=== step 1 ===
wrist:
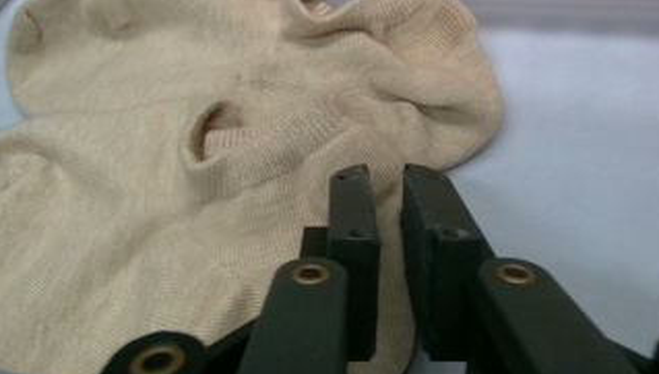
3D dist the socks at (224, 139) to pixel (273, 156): 2.2 centimetres
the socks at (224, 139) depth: 12.3 centimetres
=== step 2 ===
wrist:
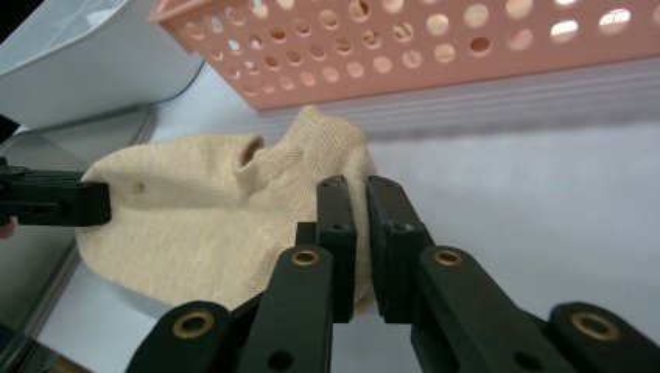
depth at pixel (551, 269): 11.2 centimetres
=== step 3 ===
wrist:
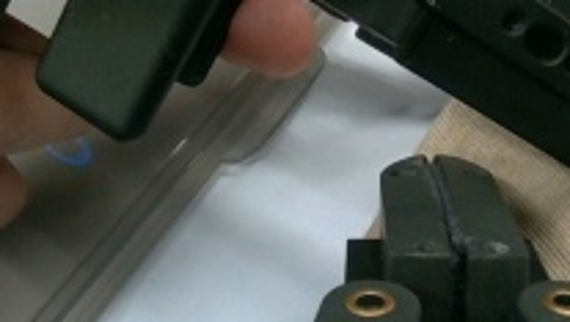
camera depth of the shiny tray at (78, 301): 14.0 centimetres
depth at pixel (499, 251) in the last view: 8.1 centimetres
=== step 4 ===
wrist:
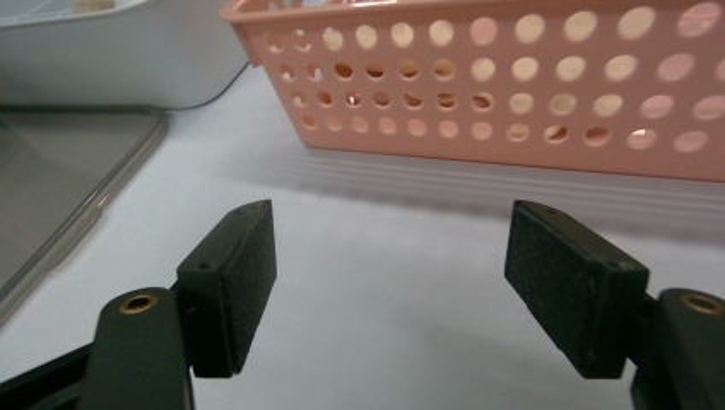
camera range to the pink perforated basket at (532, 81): 13.9 centimetres
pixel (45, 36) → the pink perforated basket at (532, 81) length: 31.4 centimetres
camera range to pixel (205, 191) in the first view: 11.3 centimetres
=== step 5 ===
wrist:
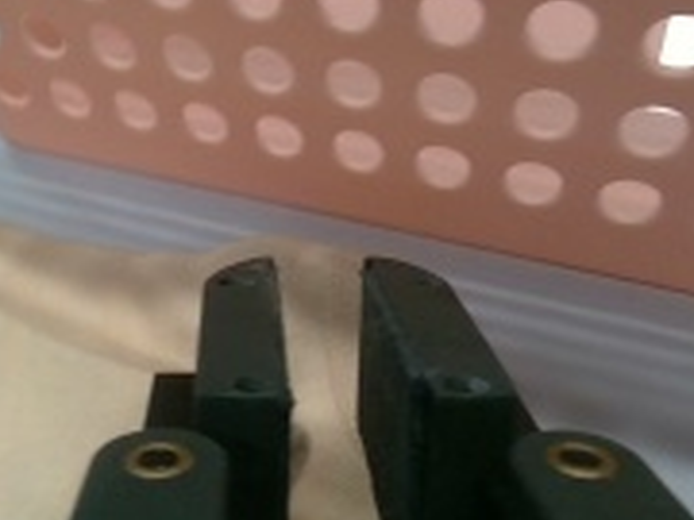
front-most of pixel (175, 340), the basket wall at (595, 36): the basket wall at (595, 36)
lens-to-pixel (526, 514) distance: 6.9 centimetres
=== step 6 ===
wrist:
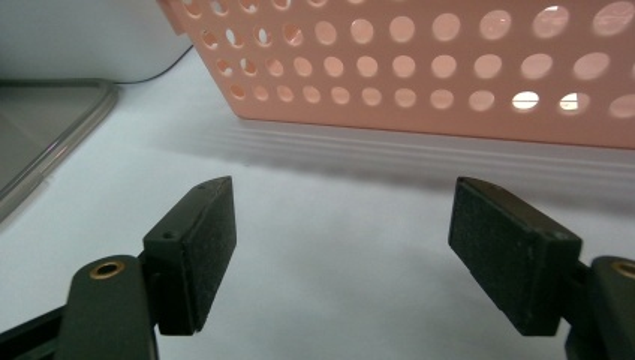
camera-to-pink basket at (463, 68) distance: 12.1 centimetres
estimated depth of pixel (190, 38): 15.7 centimetres
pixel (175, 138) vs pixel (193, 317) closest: pixel (193, 317)
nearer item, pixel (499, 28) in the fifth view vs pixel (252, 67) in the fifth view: pixel (499, 28) in the fifth view
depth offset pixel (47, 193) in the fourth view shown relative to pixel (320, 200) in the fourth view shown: 5.5 centimetres
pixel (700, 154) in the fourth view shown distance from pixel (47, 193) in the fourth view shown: 35.8 centimetres
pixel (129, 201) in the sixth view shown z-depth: 17.4 centimetres
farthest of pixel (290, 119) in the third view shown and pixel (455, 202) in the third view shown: pixel (290, 119) in the third view shown
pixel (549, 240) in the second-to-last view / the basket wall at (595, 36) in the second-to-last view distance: 4.6 centimetres
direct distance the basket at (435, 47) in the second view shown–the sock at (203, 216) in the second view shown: 13.2 centimetres
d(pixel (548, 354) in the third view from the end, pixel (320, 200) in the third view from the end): 12.0 centimetres
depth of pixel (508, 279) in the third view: 8.0 centimetres
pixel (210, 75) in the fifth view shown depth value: 14.6 centimetres
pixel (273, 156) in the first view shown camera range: 10.8 centimetres
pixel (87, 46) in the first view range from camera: 17.7 centimetres
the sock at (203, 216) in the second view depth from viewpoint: 15.9 centimetres
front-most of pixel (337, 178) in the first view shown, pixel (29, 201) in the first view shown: pixel (337, 178) in the first view shown
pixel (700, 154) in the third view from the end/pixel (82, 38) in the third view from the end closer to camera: pixel (700, 154) in the third view from the end
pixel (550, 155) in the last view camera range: 13.2 centimetres
